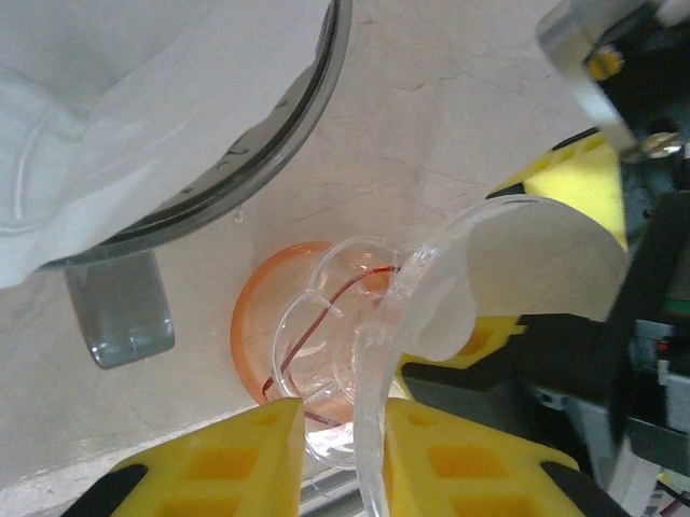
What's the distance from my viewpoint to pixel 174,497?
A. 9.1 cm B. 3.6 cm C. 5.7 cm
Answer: C. 5.7 cm
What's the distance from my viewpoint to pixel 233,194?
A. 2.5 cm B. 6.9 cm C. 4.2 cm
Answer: B. 6.9 cm
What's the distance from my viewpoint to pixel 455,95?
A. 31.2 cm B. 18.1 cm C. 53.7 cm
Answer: A. 31.2 cm
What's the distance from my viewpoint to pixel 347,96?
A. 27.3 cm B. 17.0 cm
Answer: A. 27.3 cm
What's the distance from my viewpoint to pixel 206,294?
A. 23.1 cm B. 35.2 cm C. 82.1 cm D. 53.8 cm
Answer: A. 23.1 cm
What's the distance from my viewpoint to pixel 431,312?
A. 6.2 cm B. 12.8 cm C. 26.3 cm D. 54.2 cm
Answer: B. 12.8 cm
